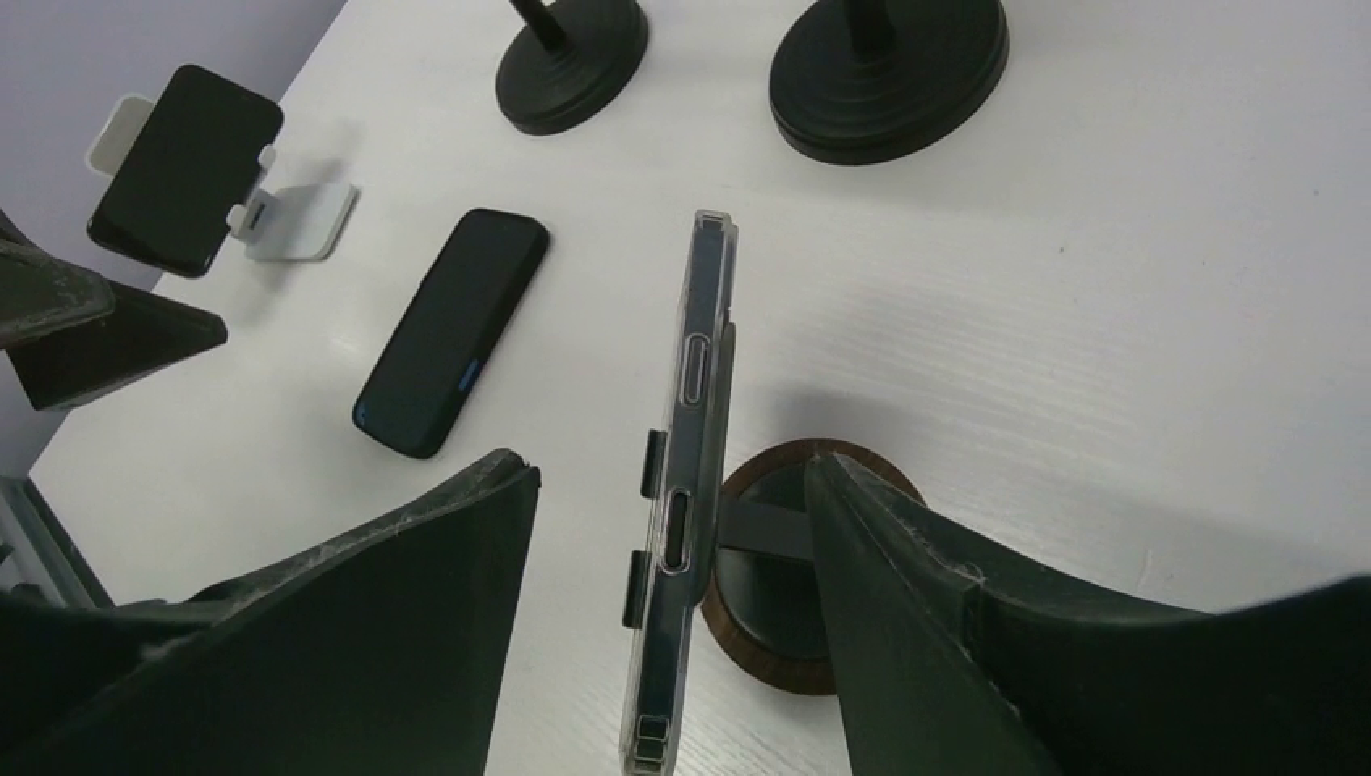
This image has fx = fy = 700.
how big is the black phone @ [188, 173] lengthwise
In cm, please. 14 centimeters
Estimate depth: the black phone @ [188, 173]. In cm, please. 48 centimeters
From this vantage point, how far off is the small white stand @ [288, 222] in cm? 55 centimeters
